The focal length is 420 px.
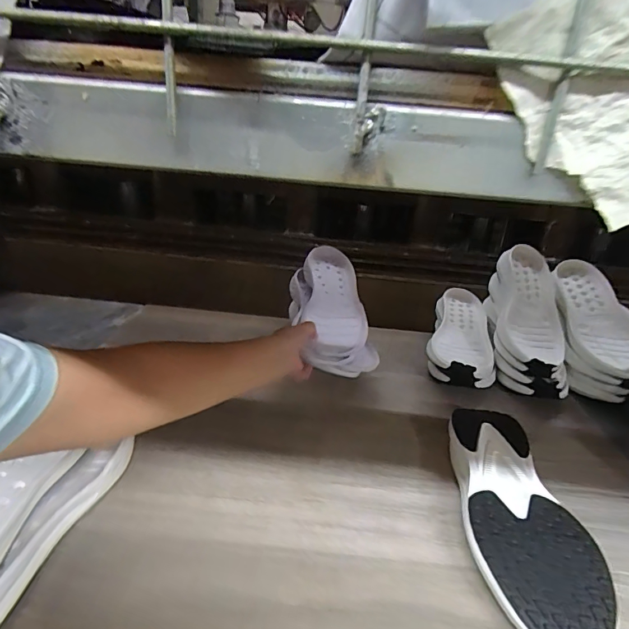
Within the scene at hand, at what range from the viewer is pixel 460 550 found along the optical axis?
0.417m

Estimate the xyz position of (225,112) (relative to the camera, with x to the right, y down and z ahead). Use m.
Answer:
(-0.033, -0.074, 0.155)

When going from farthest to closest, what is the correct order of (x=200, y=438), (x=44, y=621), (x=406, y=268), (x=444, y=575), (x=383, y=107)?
(x=406, y=268)
(x=200, y=438)
(x=444, y=575)
(x=44, y=621)
(x=383, y=107)

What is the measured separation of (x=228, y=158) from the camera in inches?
6.35

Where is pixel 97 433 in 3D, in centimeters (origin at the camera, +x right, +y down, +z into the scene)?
(-17.9, 9.8, 34.9)

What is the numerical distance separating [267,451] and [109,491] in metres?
0.179

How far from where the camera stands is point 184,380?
0.424m

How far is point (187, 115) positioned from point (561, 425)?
654 millimetres

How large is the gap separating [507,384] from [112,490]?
1.926 feet

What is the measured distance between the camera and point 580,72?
140mm

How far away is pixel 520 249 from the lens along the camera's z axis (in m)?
0.817

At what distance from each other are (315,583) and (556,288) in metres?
0.680

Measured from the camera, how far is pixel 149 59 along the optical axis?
15.3 cm

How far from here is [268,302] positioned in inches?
59.22

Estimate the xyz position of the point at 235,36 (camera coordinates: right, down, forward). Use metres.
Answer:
(-0.026, -0.090, 0.138)

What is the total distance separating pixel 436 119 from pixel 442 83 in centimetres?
1.1

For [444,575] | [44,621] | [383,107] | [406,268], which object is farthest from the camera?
[406,268]

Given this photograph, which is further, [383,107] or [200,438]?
[200,438]

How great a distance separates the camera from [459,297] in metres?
0.868

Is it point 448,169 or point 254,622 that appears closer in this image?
point 448,169

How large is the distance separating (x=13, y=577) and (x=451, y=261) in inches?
80.19

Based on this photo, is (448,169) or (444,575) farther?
(444,575)

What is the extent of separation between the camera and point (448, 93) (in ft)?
0.483
